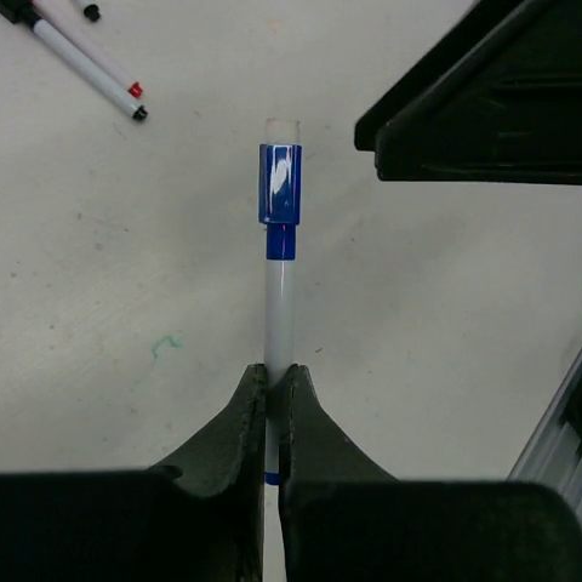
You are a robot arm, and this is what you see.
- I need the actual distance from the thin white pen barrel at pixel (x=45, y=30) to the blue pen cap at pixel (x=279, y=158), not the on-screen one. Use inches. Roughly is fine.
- 8 inches.
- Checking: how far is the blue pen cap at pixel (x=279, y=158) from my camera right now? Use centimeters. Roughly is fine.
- 13 centimeters.
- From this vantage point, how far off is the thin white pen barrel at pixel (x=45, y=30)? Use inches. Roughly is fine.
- 10 inches.
